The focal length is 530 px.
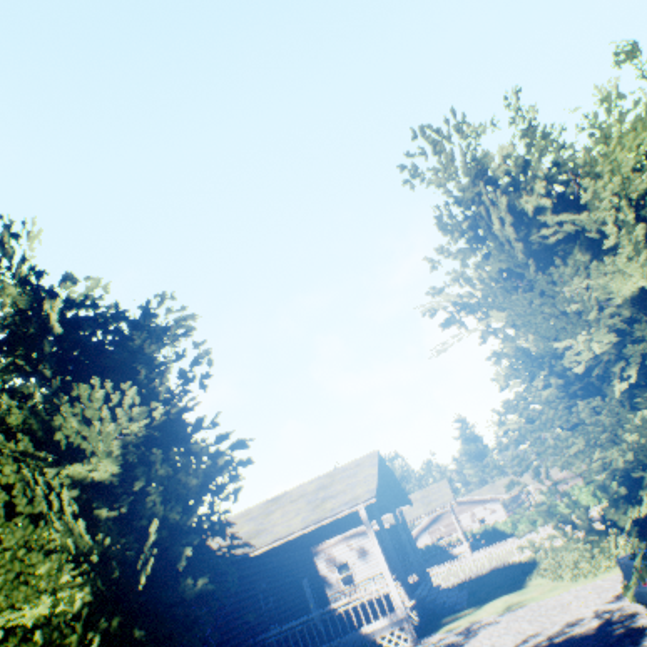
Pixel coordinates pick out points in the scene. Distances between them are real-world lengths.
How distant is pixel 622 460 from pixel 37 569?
577 cm

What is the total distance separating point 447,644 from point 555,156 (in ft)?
41.5

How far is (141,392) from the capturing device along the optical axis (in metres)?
6.77

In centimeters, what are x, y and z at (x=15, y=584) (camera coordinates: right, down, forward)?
(-316, 274, 567)

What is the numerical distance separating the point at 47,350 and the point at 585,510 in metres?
6.30

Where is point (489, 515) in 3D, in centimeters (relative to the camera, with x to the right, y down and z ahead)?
(1816, 2108, 5527)

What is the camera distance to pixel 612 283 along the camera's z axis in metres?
4.79

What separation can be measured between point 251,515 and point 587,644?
1421cm

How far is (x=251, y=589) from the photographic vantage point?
59.7 ft

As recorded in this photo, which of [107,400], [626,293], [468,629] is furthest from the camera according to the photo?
[468,629]

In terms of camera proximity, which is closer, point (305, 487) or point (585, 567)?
point (585, 567)

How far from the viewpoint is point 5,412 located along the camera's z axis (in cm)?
672

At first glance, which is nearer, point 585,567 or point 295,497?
point 585,567

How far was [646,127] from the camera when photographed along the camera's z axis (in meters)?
5.56

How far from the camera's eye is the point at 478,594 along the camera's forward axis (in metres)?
19.2

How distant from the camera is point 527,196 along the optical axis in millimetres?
6100

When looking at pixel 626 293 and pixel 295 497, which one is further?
pixel 295 497

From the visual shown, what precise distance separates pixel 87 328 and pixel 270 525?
1320 cm

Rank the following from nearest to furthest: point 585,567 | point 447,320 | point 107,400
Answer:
point 107,400
point 447,320
point 585,567

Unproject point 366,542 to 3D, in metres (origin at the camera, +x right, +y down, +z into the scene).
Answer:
(2.90, 14.25, 33.36)

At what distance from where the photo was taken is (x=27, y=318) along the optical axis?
7.25 m

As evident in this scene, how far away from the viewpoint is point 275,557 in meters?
21.5

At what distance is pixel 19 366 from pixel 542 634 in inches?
453
